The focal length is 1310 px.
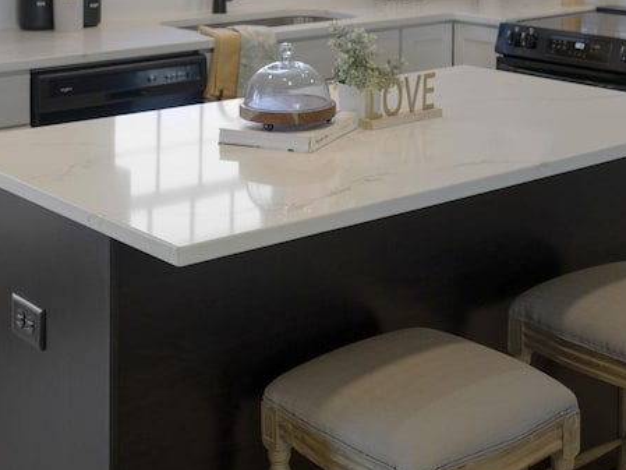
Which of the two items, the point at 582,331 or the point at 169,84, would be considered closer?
the point at 582,331

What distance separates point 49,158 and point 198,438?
2.12ft

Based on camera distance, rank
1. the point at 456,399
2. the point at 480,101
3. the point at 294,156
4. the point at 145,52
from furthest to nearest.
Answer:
the point at 145,52 > the point at 480,101 > the point at 294,156 > the point at 456,399

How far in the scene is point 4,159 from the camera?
2646 millimetres

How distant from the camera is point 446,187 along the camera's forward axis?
2.50 meters

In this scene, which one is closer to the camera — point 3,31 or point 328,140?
point 328,140

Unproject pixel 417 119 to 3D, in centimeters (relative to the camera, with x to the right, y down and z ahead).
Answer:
(25, -27, 309)

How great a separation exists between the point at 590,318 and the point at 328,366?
638mm

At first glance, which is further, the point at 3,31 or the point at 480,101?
the point at 3,31

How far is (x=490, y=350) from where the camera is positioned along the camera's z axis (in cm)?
253

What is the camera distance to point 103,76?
425 centimetres

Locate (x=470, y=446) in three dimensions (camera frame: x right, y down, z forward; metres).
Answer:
(0.27, 0.36, 2.24)

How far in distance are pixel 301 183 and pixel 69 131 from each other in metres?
0.67

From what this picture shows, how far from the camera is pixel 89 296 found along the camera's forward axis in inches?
93.9

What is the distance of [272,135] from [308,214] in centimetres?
51

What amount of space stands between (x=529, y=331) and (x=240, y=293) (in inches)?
27.5

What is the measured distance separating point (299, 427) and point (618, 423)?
132cm

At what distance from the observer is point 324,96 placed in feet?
9.59

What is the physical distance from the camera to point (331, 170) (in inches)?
103

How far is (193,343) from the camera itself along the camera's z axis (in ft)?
8.18

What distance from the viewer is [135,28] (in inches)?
189

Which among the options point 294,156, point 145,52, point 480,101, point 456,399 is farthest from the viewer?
point 145,52

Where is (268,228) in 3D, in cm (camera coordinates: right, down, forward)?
(-8, -1, 224)
